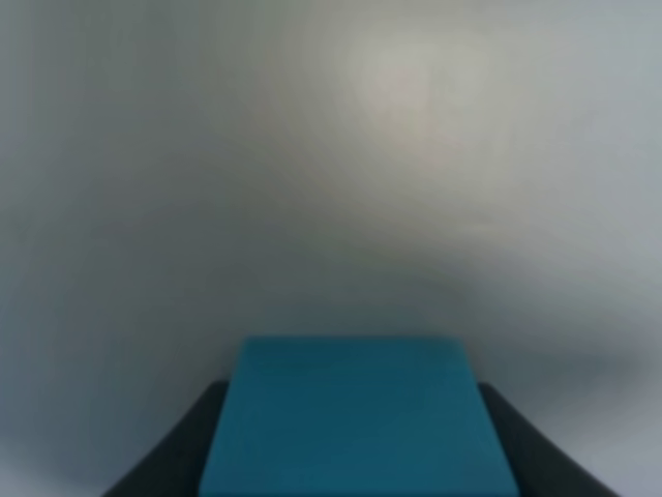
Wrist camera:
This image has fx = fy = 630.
What is the depth value of pixel [413, 46] in centimetres? Format: JSON -> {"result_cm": 10}
I'd like the distance from the camera to pixel [387, 175]. (Unit: centimetres) Format: JSON -> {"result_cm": 11}
From this vantage point, how far off is pixel [141, 473] in centimetres? Format: JSON -> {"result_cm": 9}
what is distance of pixel [7, 74] to the camera
(Unit: centimetres) Format: JSON -> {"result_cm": 10}
What's the straight distance from pixel [387, 175] over to pixel [79, 100] in centimetres? Format: JSON -> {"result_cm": 5}
Can you tell how far pixel [79, 100] is from the camera in centimetres? Format: JSON -> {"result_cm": 10}
What distance is pixel [192, 76] from the camera at in centimetres? Format: JSON -> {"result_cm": 10}
Can you tell how far pixel [568, 461] is from the camera in centimetres? Format: JSON -> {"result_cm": 9}
